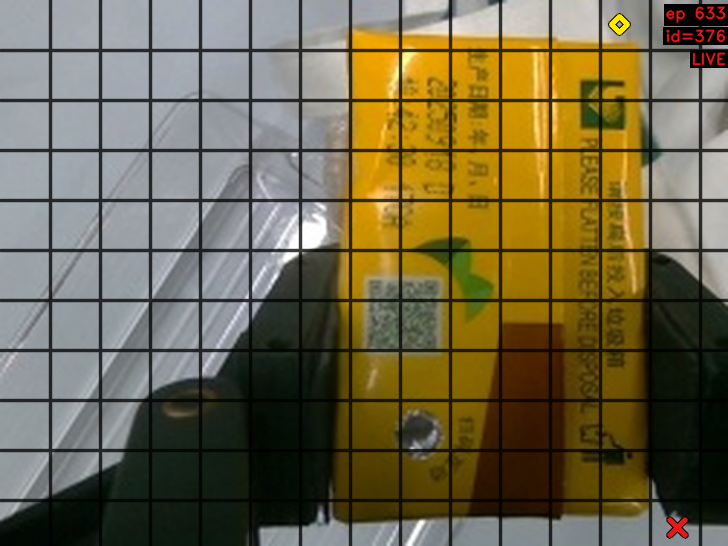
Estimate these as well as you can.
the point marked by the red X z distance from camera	282 millimeters
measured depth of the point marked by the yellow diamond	305 millimeters
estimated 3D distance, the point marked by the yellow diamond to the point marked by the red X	246 millimeters
